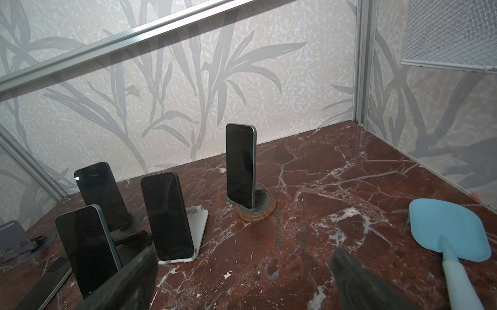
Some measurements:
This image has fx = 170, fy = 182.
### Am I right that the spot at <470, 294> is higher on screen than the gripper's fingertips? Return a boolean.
False.

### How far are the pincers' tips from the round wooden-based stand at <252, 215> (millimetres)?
271 mm.

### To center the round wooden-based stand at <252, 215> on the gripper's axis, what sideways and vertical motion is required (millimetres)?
Right 25 mm / down 175 mm.

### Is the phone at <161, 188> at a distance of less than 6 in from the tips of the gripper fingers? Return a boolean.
False

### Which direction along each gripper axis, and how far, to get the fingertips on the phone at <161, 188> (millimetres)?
Left 137 mm / down 97 mm / forward 187 mm.

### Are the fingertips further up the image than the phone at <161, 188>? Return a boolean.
False.

